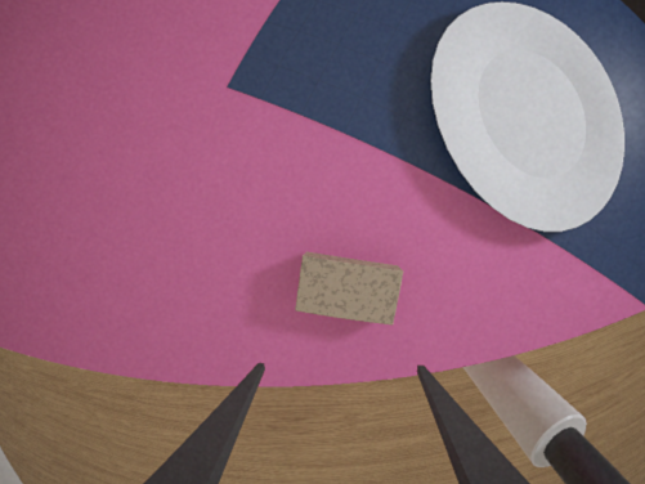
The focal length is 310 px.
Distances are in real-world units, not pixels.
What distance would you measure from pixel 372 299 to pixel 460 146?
15.0cm

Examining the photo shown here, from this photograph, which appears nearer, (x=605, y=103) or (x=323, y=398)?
(x=605, y=103)

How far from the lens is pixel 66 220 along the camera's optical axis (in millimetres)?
299

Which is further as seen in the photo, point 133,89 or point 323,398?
point 323,398

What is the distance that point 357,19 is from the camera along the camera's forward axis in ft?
0.830

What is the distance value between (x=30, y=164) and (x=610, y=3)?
86.2 cm

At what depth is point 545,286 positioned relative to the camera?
26.5 centimetres

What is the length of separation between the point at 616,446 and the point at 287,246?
107.67 inches

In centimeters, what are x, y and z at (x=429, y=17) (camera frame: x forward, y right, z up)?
(24.7, 10.5, 22.6)

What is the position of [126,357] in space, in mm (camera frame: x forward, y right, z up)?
(309, -234, -138)

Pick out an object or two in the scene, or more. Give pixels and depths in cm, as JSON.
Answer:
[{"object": "plate", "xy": [528, 115], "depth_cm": 24.5}, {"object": "box", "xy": [348, 288], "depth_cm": 25.2}]

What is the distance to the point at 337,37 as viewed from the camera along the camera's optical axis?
257mm

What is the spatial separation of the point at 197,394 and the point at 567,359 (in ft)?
5.986

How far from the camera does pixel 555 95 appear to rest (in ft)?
0.786

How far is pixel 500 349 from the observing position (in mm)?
275

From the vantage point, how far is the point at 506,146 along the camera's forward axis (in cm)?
25.1

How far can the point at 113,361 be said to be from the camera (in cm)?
31.2
